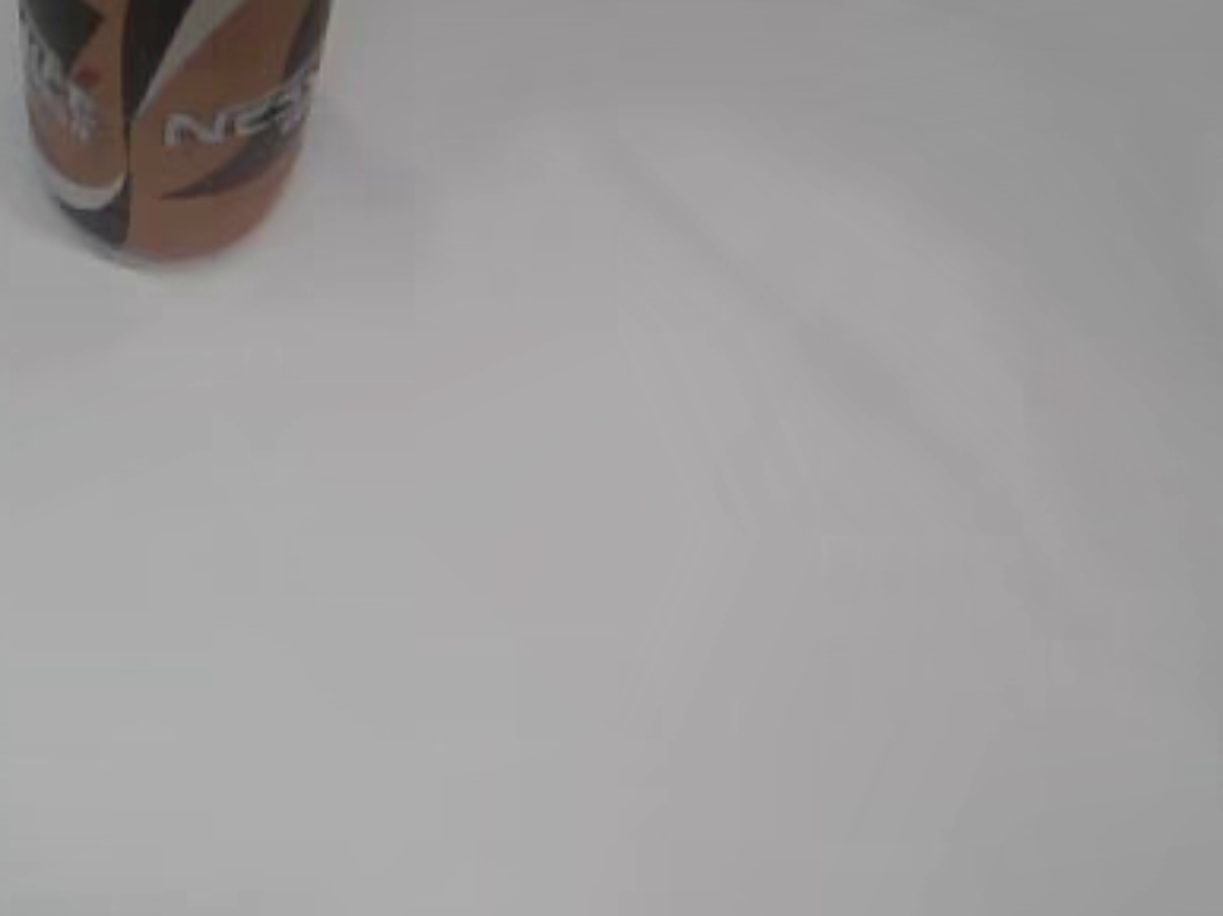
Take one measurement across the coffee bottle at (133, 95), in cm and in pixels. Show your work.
True span ≈ 5.6 cm
Endpoints: (23, 95), (312, 95)
Apparent span = 312 − 23 = 289 px
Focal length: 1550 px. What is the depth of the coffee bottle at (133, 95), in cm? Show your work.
Depth = focal length × true span / apparent span = 1550 × 5.6 / 289 = 30.0 cm
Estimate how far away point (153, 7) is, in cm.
26.1
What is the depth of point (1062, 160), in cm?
40.3
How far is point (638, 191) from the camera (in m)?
0.38
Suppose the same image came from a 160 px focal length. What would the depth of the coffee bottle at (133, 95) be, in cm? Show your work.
Depth = focal length × true span / apparent span = 160 × 5.6 / 289 = 3.1 cm
